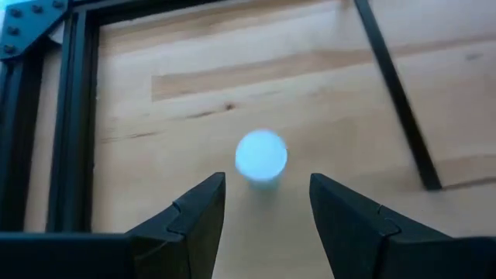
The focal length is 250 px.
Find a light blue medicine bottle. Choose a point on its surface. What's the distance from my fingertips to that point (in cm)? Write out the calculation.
Where the fingertips would meet: pixel (273, 185), depth: about 11.0 cm
Light blue medicine bottle: pixel (260, 155), depth: about 14.1 cm
Forward = object depth - fingertip depth = 14.1 - 11.0 = 3.1 cm
Right of the fingertips: about -0.4 cm
Down from the fingertips: about -1.1 cm
Distance = sqrt(forward^2 + right^2 + down^2) = sqrt(3.1^2 + (-0.4)^2 + (-1.1)^2) = 3.3 cm
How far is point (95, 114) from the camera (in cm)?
21.4
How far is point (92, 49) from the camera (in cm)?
22.6
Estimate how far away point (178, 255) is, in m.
0.05
